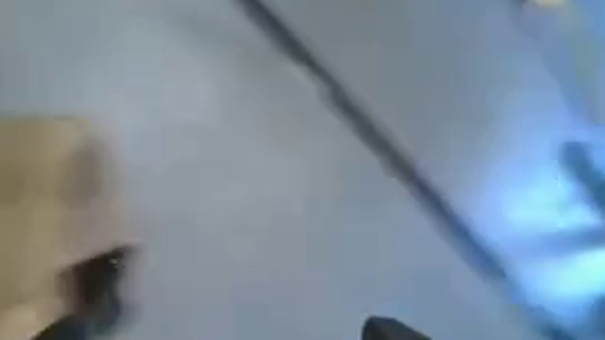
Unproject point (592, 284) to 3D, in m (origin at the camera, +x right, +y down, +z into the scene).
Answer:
(0.900, 0.372, 2.504)

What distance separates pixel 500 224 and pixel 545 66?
0.710 metres

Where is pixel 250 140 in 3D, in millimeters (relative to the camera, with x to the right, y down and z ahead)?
(-124, -65, 1698)

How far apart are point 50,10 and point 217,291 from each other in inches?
26.09

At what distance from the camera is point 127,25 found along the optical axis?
1.550 meters

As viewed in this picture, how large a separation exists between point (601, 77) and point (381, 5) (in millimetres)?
1162

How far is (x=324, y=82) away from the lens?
1.930 m

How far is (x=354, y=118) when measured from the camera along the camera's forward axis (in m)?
1.966

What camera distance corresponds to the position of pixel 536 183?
245.5 cm

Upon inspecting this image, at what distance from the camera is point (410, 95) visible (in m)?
2.149

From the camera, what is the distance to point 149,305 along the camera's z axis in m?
1.384

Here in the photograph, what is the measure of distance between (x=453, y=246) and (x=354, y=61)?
1.857 feet

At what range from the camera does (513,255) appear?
2.263 m

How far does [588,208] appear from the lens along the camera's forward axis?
2615mm

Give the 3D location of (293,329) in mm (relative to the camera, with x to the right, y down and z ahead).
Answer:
(-23, 353, 1619)

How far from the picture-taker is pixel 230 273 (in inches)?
60.82

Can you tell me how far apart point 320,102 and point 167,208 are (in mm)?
572
